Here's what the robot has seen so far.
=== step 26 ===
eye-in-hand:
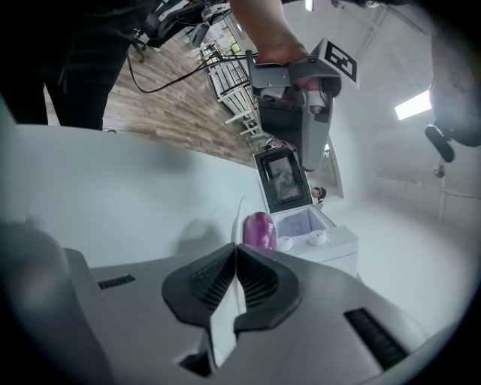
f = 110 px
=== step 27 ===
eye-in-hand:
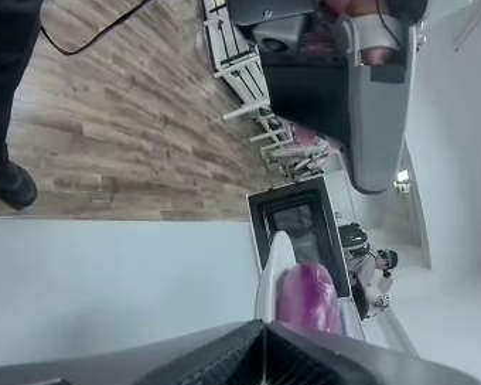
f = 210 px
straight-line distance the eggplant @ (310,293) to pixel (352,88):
0.13 m
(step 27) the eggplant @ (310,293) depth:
0.13 m
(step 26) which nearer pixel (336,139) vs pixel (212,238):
Pixel (212,238)
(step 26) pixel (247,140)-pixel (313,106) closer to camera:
Pixel (313,106)
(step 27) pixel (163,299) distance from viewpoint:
0.27 m
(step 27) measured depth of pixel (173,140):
1.74 m
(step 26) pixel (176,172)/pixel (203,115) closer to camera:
Pixel (176,172)
